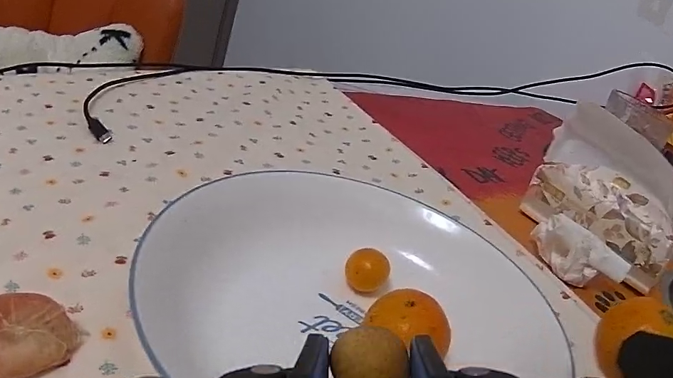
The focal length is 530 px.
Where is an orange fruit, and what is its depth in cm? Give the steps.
Location: (411, 313)
Endpoints: (377, 299), (450, 339)
Size in pixels = √((450 - 377)² + (339 - 299)²) = 83 px
Real size ≈ 3.8 cm
Distance from the camera = focal length · real size / size in pixels = 530 · 3.8 / 83 = 24.3 cm
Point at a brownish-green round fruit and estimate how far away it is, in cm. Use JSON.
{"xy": [367, 355], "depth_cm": 14.1}
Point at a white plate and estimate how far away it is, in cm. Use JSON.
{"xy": [236, 272], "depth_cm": 26.3}
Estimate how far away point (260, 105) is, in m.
0.474
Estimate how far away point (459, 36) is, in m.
1.043
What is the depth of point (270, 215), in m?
0.290
